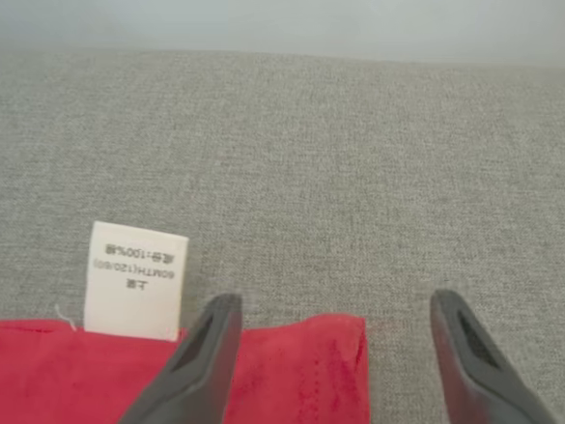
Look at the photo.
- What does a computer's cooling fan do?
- Moves hot air away from components
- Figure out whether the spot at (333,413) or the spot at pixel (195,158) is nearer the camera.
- The spot at (333,413).
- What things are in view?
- Red fabric, white label, grey textured surface, gripper fingers
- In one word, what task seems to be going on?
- Grasping
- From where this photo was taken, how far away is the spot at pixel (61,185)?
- 20.2cm.
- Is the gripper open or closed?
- It's open
